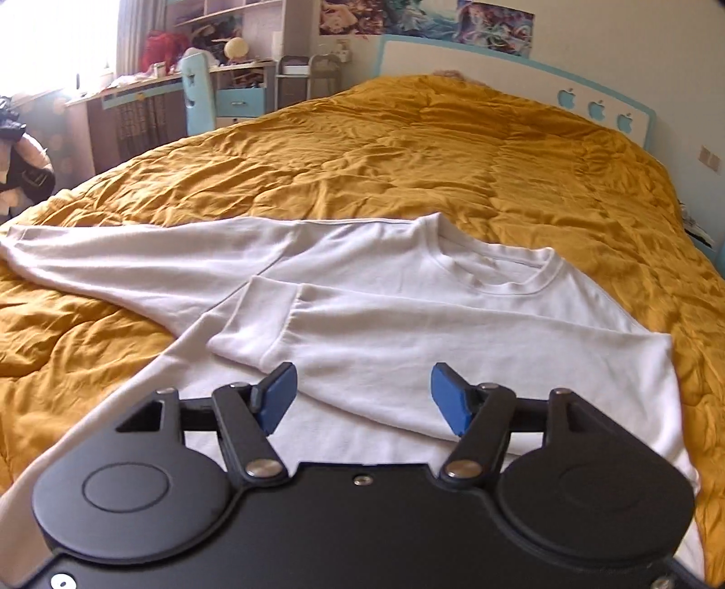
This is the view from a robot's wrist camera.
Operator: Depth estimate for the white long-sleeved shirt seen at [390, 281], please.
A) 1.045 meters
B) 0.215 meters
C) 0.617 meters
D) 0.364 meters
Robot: D
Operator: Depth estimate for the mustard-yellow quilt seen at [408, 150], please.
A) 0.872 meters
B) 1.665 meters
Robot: A
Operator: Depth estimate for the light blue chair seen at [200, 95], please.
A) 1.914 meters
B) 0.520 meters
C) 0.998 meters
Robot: C
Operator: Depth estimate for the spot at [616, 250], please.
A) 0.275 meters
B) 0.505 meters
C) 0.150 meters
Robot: B
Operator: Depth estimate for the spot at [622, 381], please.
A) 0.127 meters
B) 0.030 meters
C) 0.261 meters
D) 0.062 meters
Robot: C
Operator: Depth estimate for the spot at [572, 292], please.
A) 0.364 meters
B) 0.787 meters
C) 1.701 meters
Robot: A
